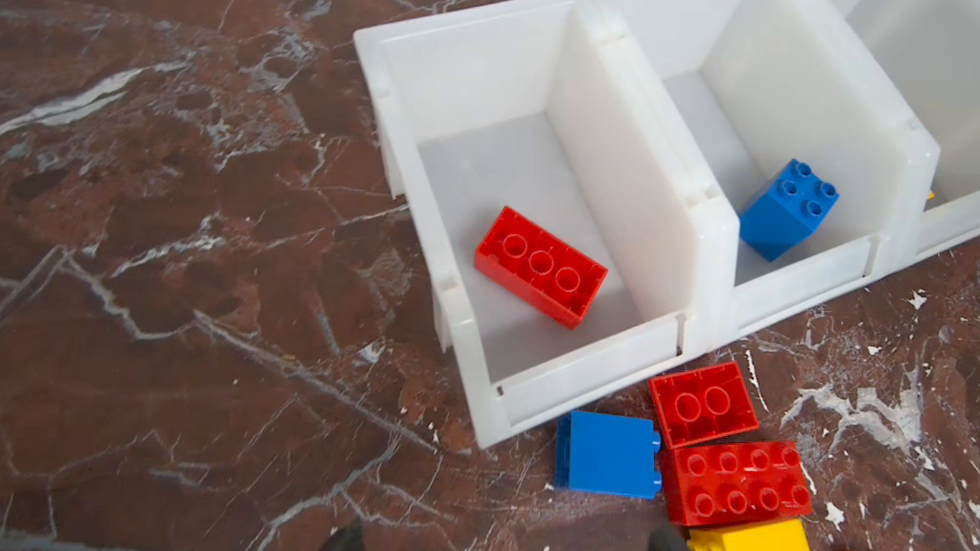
If a spotlight sweeping sideways lit the red brick @ (541, 265) first and then the blue brick @ (787, 206), which way was it moving, left or right?
[1] right
[2] left
1
Which side should I shove the blue brick @ (787, 206) from, right or left, so it slides out of the frame across the closer side edge?
[1] left
[2] right
1
Scanning this photo from bottom to top, which of the blue block @ (608, 463) or the blue brick @ (787, 206) do you reach last?
[1] the blue brick
[2] the blue block
1
